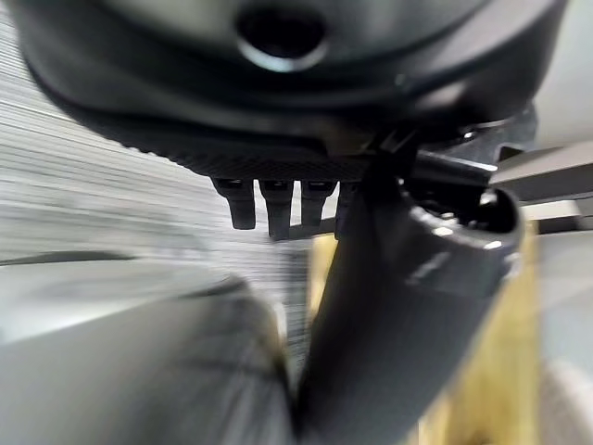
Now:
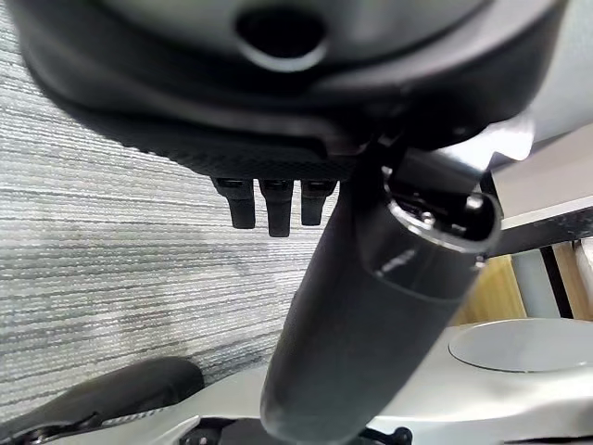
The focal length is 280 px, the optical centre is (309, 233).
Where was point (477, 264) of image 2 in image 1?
on the gripper
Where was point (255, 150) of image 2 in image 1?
on the gripper
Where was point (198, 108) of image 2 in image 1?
on the gripper
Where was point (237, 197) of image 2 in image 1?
on the gripper
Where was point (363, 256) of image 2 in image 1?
on the gripper
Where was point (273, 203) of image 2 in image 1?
on the gripper
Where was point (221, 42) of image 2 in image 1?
on the gripper
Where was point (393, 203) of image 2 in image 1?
on the gripper
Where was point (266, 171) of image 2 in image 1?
on the gripper
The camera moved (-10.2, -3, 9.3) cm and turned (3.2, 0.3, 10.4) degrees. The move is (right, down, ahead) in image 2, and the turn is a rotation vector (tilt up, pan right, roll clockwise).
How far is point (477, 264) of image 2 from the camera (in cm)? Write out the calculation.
Same point in image 1: it moves with the camera, so can't triangulate
Estimated depth ≈ 5.7 cm
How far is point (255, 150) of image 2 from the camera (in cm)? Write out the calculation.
Same point in image 1: it moves with the camera, so can't triangulate
Estimated depth ≈ 6.0 cm
